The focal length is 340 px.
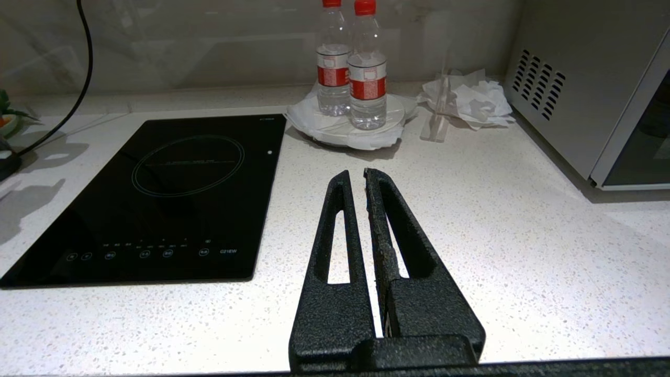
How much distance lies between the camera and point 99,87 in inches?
29.15

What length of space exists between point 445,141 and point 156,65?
616 millimetres

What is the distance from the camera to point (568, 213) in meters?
0.457

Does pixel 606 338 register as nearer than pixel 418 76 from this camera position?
Yes

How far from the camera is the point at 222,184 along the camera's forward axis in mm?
530

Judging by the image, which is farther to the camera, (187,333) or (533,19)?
(533,19)

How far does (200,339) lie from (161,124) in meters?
0.509

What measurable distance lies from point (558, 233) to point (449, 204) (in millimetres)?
139

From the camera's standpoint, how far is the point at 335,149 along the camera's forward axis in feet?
1.977

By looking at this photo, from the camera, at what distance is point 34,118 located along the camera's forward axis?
0.757m

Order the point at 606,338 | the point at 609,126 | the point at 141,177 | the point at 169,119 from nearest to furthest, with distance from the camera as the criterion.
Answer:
the point at 606,338
the point at 609,126
the point at 141,177
the point at 169,119

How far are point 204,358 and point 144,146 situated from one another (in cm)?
45.6

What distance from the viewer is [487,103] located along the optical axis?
64.2cm

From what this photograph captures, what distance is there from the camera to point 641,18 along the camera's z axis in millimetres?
387

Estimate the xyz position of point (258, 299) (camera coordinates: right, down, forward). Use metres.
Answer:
(-0.084, 0.121, 0.372)

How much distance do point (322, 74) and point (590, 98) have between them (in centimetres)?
41.3

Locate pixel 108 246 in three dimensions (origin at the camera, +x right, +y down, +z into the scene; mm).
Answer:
(-296, 73, 437)

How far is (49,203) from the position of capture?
0.516m

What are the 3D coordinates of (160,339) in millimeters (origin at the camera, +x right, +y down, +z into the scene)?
(-176, 151, 340)

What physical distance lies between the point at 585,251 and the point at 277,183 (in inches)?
16.73

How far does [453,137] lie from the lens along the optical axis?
2.026 ft

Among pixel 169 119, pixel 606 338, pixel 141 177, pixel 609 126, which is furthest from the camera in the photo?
pixel 169 119
